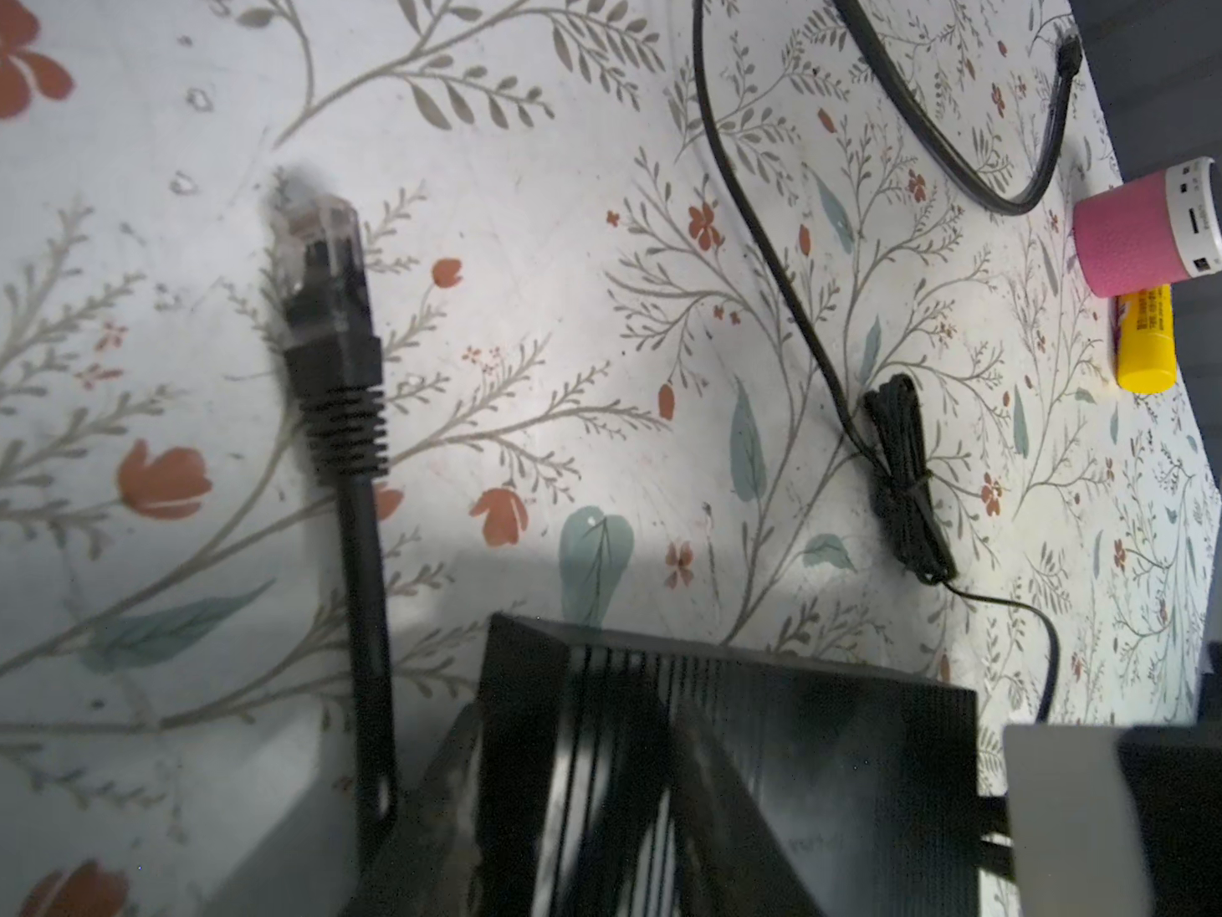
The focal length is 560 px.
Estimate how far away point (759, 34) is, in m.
0.19
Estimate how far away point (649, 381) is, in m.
0.14
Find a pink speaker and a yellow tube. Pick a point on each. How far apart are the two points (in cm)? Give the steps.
Pink speaker: at (1155, 232), depth ~ 31.8 cm
Yellow tube: at (1149, 371), depth ~ 34.4 cm
Offset in the image plane ~ 7.5 cm
Depth offset = 34.4 - 31.8 = 2.6 cm
Distance = sqrt(offset in the image plane**2 + depth offset**2) = sqrt(7.5**2 + 2.6**2) = 7.9 cm
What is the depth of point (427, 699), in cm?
10.1
